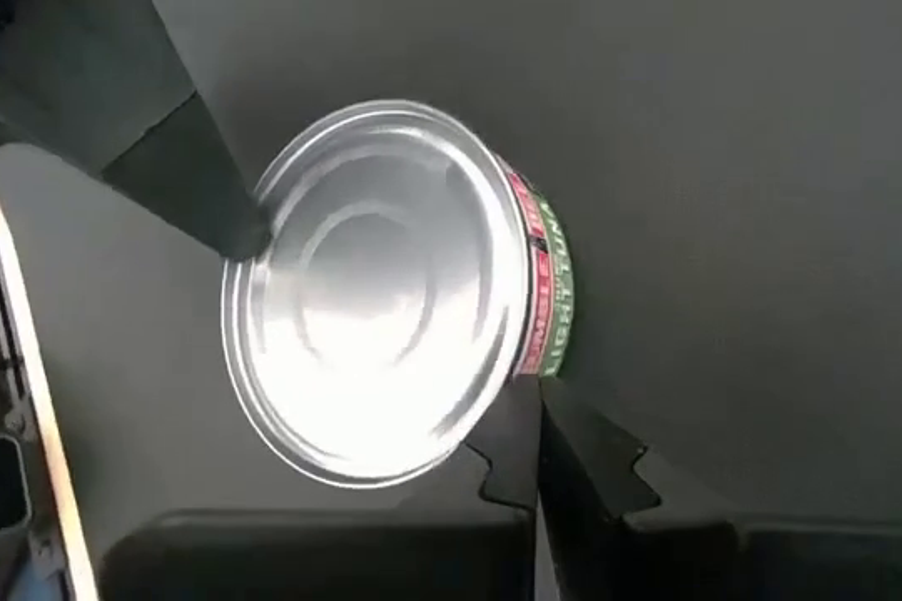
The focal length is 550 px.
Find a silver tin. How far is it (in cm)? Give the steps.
Position in the image: (376, 309)
Edges: (375, 102), (375, 486)
Size in pixels = 486 - 102 = 384 px
True size ≈ 8.1 cm
Depth = focal length * true size / size in pixels = 550 * 8.1 / 384 = 11.6 cm
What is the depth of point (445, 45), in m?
0.154
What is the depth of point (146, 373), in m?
0.210
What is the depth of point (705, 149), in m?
0.120
